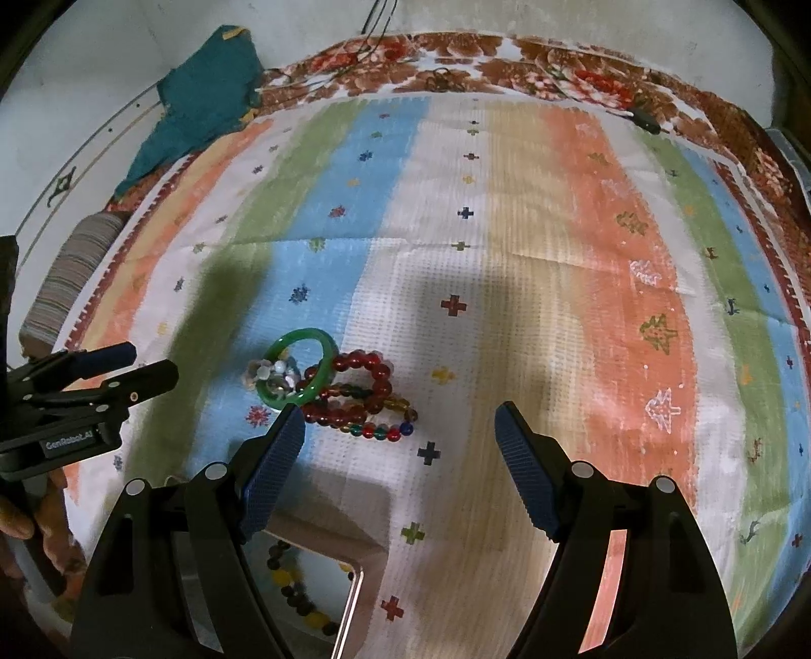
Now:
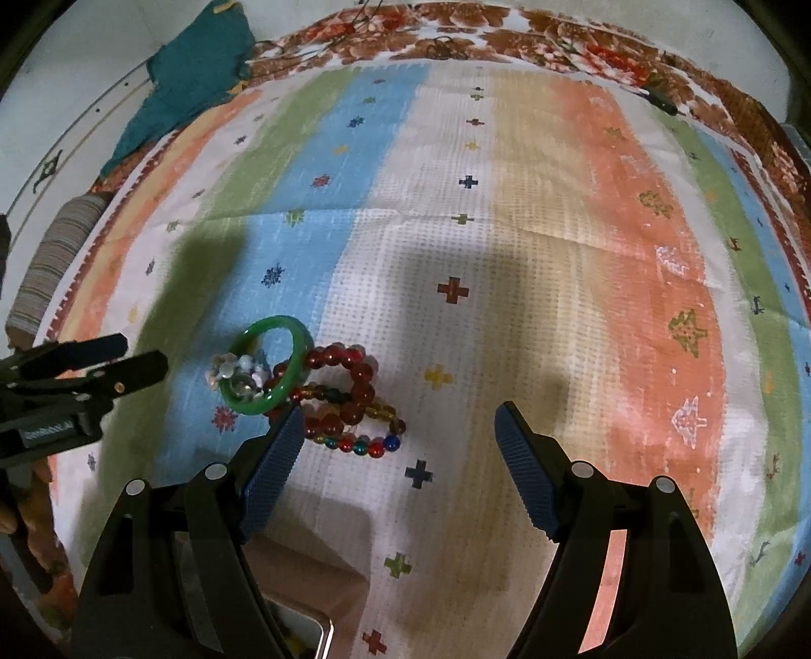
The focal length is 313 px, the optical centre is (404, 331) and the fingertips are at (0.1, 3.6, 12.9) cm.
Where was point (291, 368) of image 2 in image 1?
[321, 371]
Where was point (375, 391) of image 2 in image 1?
[392, 387]
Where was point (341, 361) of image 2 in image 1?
[364, 364]
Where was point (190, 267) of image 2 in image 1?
[219, 286]
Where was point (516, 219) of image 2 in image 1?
[505, 245]
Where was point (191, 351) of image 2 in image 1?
[226, 358]
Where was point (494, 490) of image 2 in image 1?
[492, 463]
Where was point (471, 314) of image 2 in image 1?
[470, 325]
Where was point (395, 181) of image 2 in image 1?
[404, 213]
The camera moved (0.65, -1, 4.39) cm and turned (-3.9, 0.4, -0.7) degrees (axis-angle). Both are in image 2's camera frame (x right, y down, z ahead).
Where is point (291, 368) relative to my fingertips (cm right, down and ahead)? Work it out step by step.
In image 1: (321, 371)
Lens distortion: too large to triangulate
Depth ≈ 17.8 cm
Right of the camera ≈ -6.8 cm
Down from the camera ≈ 2.2 cm
From the fingertips = (right, down, depth) - fingertips = (-6.8, 2.2, 17.8) - (0.1, 3.6, 12.9) = (-6.9, -1.4, 4.9) cm
Would closing now pinch that exact spot? no
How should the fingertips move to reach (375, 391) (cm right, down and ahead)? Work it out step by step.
In image 1: (392, 387)
Lens distortion: small
With the camera's turn undone = (392, 387) rotated by (3.9, -0.4, 0.7) degrees = (389, 365)
Shift in y = 365 - 391 = -26 px
Pixels from centre = 365 - 331 = 34 px
Depth = (focal length × move down - pixels from centre × move ahead) / shift = (313 × (-1) - 34 × 4.39) / (-26) = (-313 - 149.26) / (-26) = -462.26 / (-26) = 17.8 cm
Right of the camera = (x - centre x) × depth / focal length = (375 - 404) × 17.8 / 313 = -1.6 cm
Down from the camera = (y - centre y) × depth / focal length = (391 - 331) × 17.8 / 313 = 3.4 cm
From the fingertips = (right, down, depth) - fingertips = (-1.6, 3.4, 17.8) - (0.1, 3.6, 12.9) = (-1.7, -0.2, 4.9) cm
Would closing now pinch that exact spot? no
